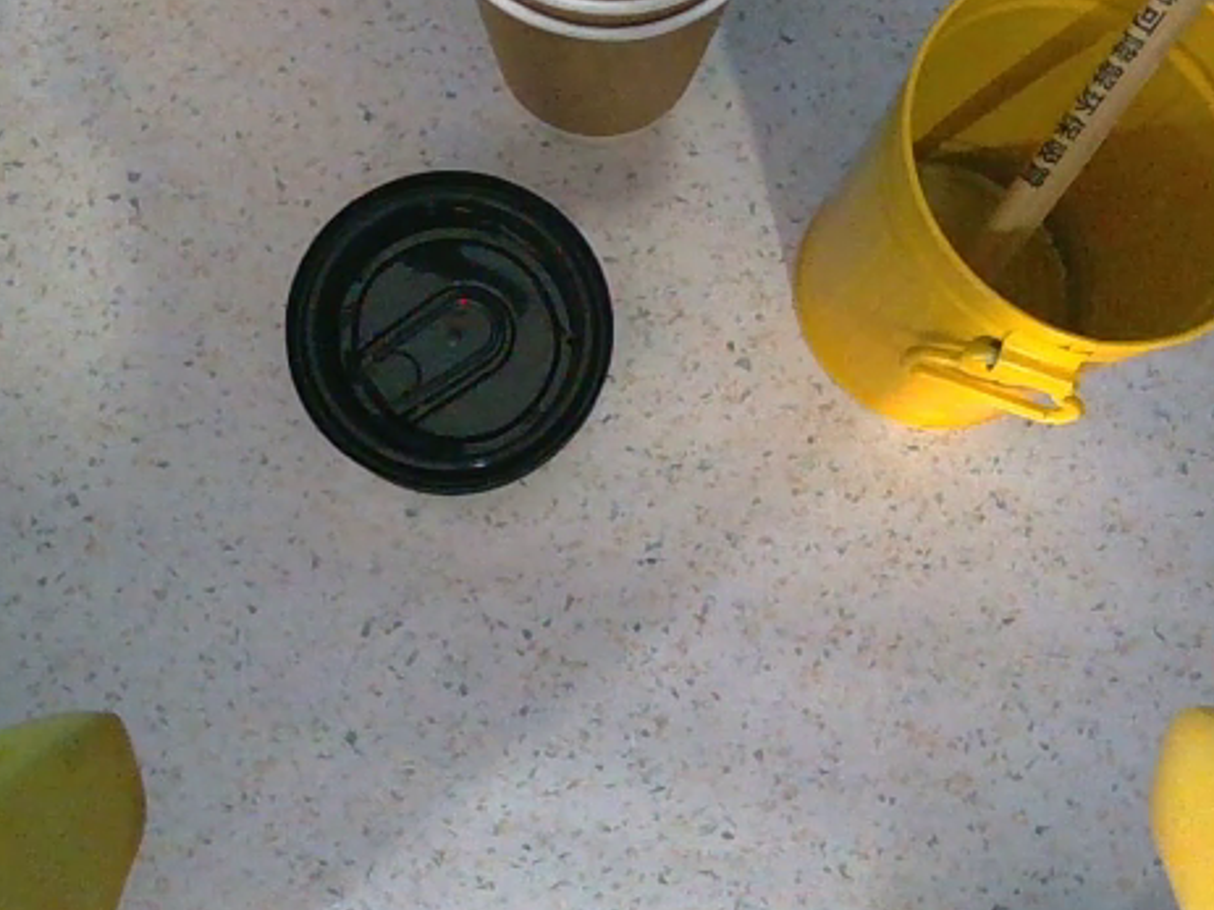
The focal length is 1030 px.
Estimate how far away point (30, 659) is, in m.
0.299
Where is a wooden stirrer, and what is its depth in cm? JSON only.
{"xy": [1144, 40], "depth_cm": 23.9}
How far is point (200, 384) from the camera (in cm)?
32.0
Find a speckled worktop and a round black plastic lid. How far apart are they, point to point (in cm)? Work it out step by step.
Speckled worktop: pixel (704, 635), depth ~ 31.1 cm
Round black plastic lid: pixel (449, 334), depth ~ 30.0 cm
Offset in the image plane ~ 11.8 cm
Depth offset = 31.1 - 30.0 = 1.1 cm
Straight-line distance = sqrt(offset in the image plane**2 + depth offset**2) = sqrt(11.8**2 + 1.1**2) = 11.9 cm
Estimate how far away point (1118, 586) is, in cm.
32.1
